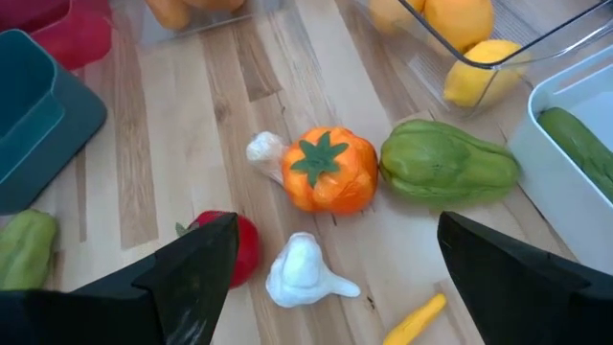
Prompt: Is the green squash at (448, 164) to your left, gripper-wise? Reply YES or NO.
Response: NO

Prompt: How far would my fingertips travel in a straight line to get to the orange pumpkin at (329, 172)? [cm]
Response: About 12.9 cm from the orange pumpkin at (329, 172).

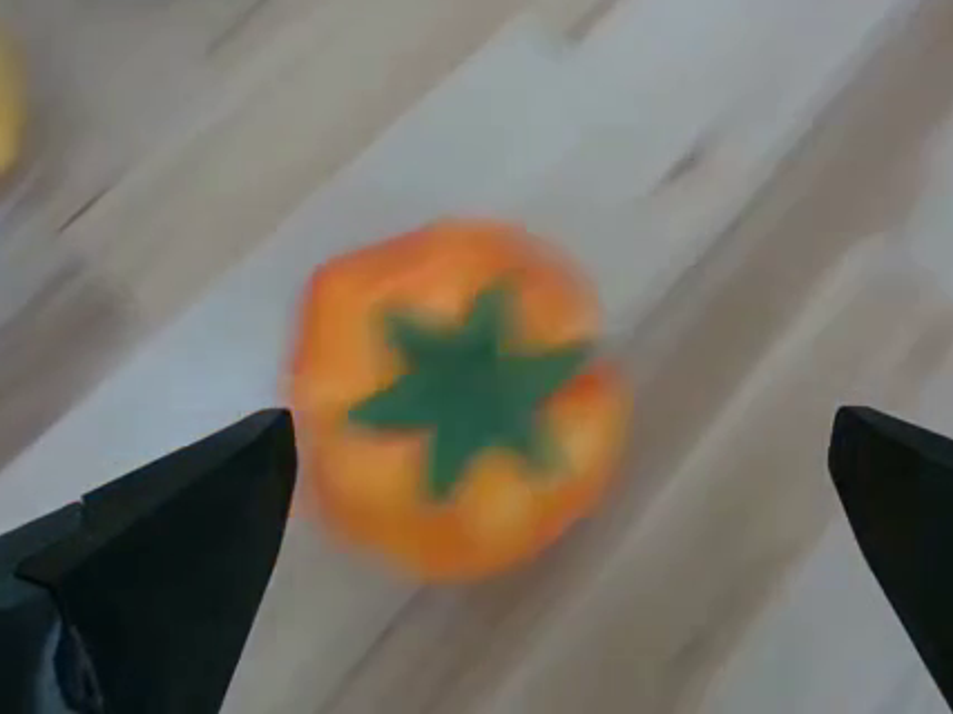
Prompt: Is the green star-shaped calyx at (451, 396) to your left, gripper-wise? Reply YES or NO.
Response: YES

